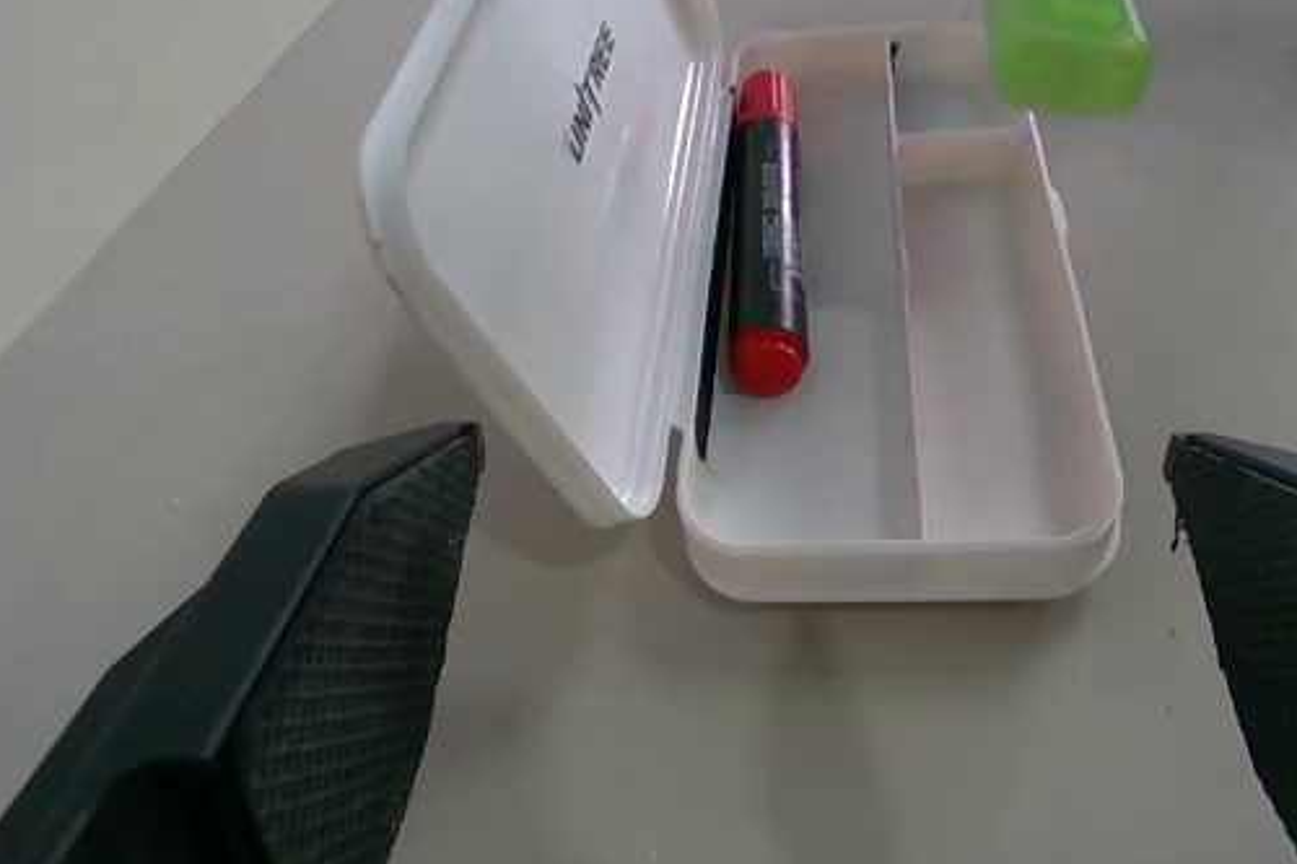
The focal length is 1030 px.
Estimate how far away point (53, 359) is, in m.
0.26
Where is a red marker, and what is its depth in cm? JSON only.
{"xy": [763, 229], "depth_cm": 22.6}
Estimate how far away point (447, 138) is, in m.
0.14
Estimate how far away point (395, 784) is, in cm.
7.8
